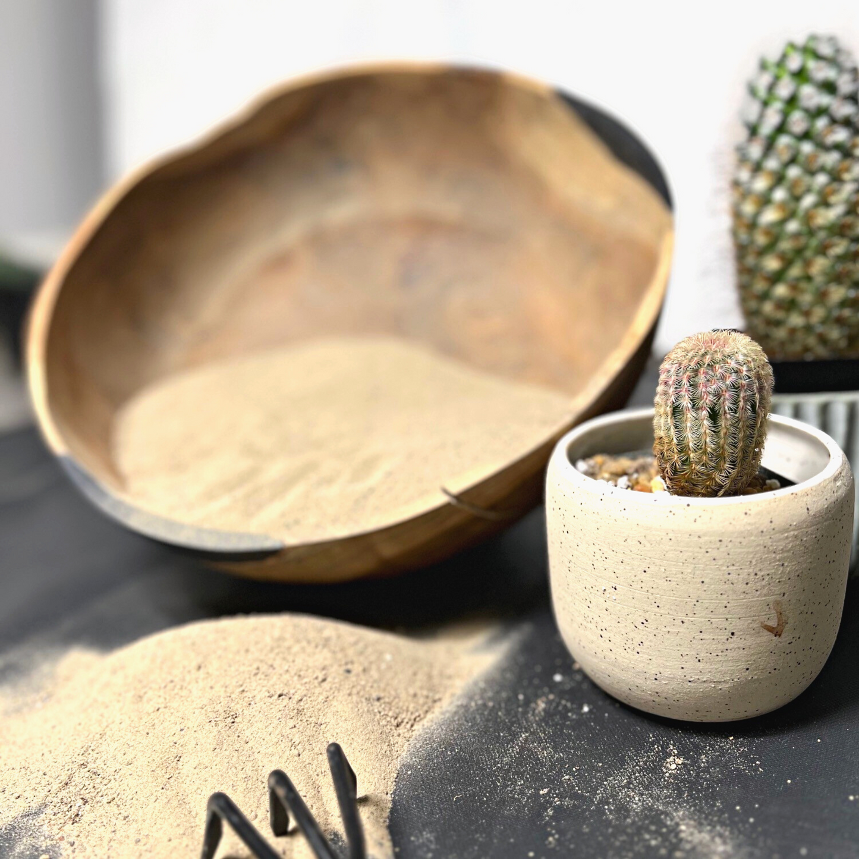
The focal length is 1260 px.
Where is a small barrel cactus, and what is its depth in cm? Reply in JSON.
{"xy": [711, 414], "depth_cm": 34.6}
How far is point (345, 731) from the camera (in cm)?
37.1
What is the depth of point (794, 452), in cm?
37.9
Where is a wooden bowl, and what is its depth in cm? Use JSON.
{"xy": [356, 261], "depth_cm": 57.2}
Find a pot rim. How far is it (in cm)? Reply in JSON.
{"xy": [675, 500], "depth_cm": 34.3}
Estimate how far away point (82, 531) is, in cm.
54.5
